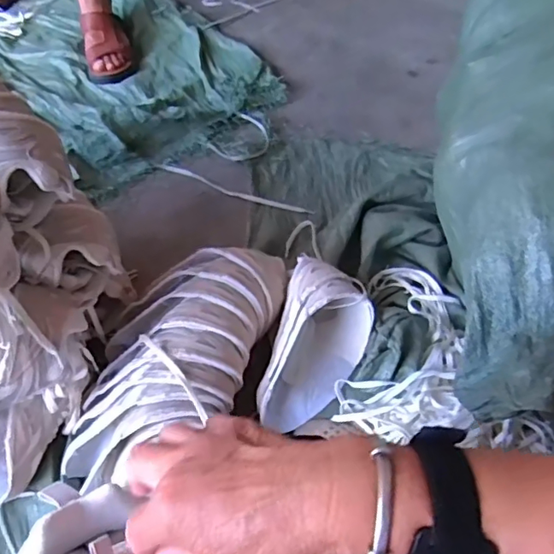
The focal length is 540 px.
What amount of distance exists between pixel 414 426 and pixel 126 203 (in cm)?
65.3

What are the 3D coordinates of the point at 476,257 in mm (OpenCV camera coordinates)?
(242, -23, 652)

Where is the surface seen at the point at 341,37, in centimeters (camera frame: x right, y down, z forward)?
(17.0, -63.3, 141.8)

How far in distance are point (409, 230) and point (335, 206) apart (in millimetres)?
174

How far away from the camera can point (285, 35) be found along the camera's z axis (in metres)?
1.377

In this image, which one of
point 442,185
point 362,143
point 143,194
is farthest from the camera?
point 362,143

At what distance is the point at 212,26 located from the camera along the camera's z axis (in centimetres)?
139.0

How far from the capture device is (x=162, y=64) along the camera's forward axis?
1.284m

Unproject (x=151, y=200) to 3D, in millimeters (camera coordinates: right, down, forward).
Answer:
(-242, -148, 1038)

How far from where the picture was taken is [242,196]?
41.72 inches

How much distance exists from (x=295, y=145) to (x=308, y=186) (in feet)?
0.376

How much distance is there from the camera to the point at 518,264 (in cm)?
61.6

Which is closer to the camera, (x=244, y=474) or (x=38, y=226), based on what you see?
(x=244, y=474)

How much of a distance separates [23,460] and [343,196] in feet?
2.377

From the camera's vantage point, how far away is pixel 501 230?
0.626m

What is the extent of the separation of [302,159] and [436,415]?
2.015 feet

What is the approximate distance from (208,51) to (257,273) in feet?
2.582

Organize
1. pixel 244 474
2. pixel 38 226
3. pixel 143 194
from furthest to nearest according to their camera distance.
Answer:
pixel 143 194
pixel 38 226
pixel 244 474

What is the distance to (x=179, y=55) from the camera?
4.287ft

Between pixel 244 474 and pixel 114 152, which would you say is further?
pixel 114 152

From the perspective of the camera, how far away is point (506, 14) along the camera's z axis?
1.027 meters

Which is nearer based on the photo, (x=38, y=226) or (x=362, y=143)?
(x=38, y=226)

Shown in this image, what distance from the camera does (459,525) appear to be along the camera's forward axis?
0.759 ft
